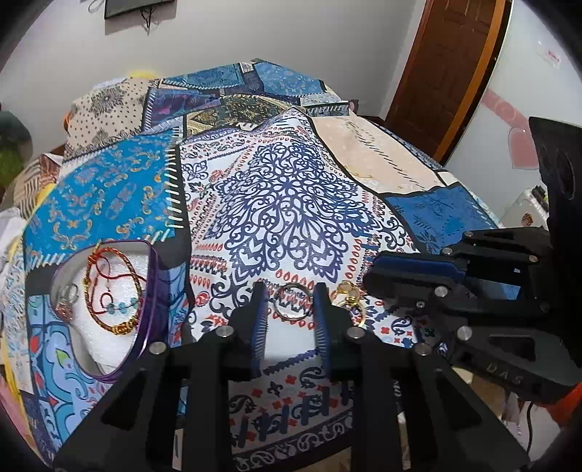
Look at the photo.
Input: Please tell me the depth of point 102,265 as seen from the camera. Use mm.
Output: About 117 millimetres
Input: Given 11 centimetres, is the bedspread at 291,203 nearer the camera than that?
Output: No
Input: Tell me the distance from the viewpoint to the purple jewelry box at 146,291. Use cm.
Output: About 10.8 centimetres
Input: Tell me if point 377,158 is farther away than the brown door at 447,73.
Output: No
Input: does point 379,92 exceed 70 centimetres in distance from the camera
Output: Yes
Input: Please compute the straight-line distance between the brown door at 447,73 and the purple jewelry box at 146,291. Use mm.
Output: About 2019 millimetres
